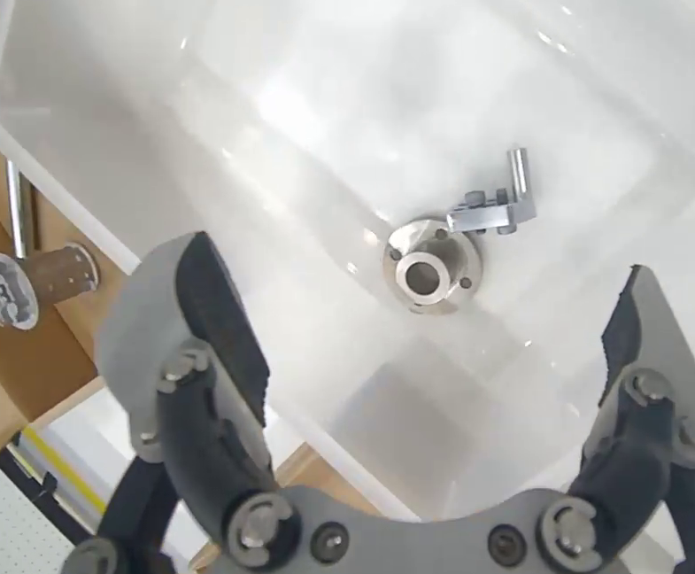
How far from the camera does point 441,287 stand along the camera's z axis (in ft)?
0.71

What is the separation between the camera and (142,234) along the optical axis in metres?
0.24

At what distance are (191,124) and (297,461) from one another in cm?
25.4

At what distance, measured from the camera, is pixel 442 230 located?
219 millimetres

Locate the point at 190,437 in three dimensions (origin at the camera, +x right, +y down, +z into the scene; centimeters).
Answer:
(-2.7, 2.6, 8.0)

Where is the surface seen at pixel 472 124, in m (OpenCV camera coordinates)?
(0.061, -0.080, 0.198)

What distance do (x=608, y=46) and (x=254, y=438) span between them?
7.97 inches

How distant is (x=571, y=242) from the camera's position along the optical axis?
0.658 ft

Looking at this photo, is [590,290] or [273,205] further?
[273,205]

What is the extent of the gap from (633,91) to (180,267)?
7.64 inches

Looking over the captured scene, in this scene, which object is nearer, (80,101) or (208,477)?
(208,477)

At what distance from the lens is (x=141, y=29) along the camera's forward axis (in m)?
0.25

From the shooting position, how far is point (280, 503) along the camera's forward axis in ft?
0.22

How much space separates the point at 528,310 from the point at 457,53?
13.7 centimetres

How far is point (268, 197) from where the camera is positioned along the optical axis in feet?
0.86

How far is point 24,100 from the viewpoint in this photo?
0.771 feet

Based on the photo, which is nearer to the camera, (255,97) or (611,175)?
(611,175)
